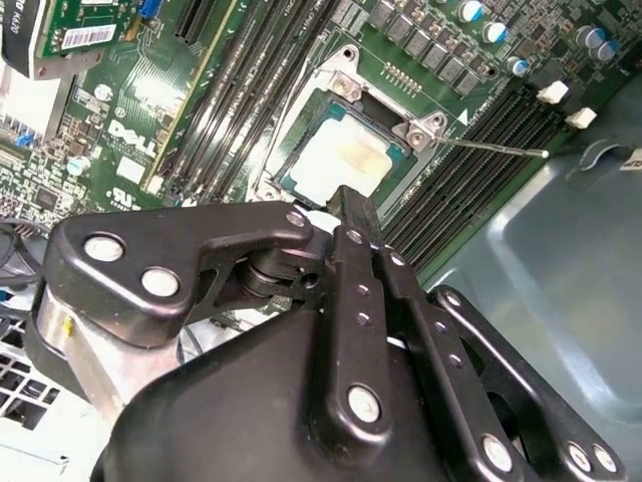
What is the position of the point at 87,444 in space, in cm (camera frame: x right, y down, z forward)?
(-12.8, 11.3, 21.7)

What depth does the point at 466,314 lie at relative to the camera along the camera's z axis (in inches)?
4.53

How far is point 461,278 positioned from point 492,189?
0.053 metres

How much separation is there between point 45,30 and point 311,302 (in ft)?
0.387

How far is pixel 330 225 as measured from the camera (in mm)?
138

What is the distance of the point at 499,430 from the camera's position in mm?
71

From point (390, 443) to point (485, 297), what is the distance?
15.8 centimetres

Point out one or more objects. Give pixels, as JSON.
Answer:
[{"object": "thin lever", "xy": [492, 148]}]

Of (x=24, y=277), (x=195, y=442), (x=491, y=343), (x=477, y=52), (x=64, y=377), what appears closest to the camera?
(x=195, y=442)

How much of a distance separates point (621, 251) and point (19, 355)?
32.9 cm

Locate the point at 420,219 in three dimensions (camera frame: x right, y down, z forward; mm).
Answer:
(58, -11, 229)

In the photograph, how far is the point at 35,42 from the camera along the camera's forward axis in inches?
4.90

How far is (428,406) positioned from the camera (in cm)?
7.7

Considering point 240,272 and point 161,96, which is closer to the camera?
point 240,272

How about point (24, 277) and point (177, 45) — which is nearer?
point (177, 45)

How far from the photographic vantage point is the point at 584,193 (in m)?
0.188

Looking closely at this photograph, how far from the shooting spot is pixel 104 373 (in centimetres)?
6.3

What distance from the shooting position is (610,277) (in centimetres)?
15.6
